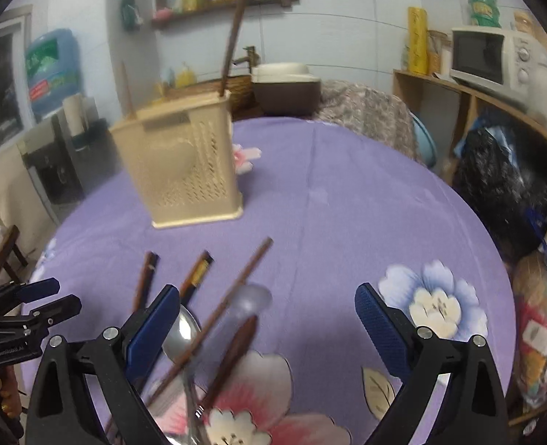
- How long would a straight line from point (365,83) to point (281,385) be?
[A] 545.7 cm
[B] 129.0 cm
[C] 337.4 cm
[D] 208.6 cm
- [B]
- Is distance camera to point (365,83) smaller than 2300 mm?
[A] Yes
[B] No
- [A]
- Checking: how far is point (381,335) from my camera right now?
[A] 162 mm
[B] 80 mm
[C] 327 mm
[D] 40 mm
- [B]
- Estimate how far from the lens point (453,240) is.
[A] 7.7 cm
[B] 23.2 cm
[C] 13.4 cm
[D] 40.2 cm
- [B]
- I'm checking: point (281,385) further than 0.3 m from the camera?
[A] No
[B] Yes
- [A]
